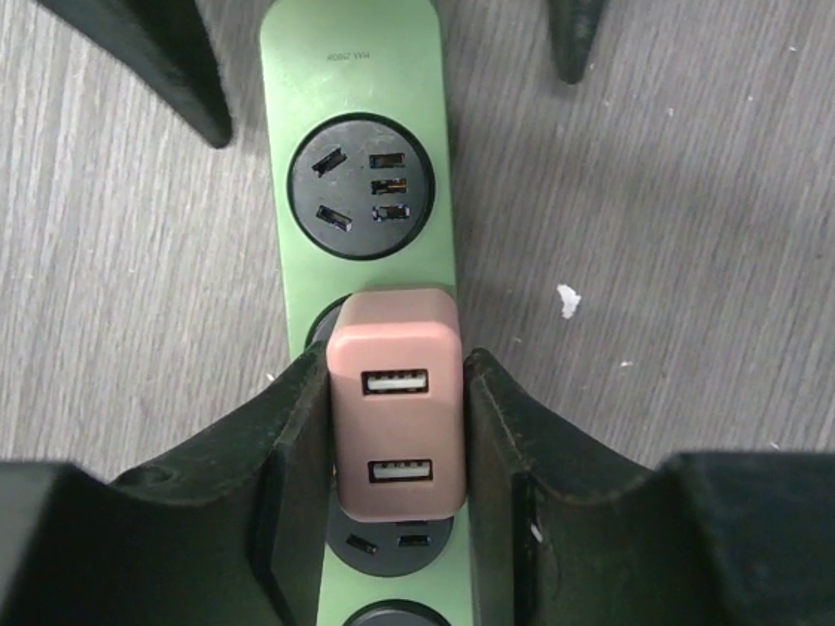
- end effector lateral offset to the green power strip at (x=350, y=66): 0.011 m left
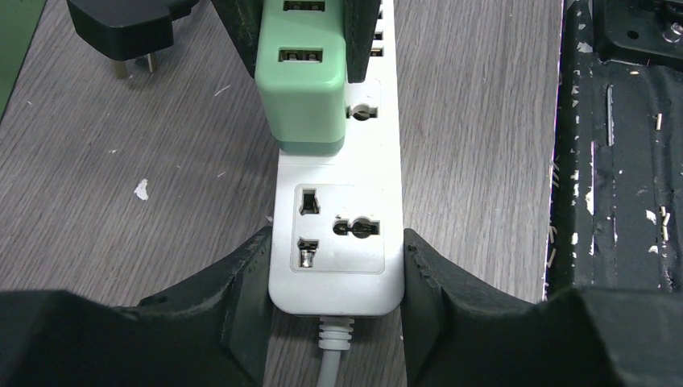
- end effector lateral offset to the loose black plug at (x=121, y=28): 0.092 m left
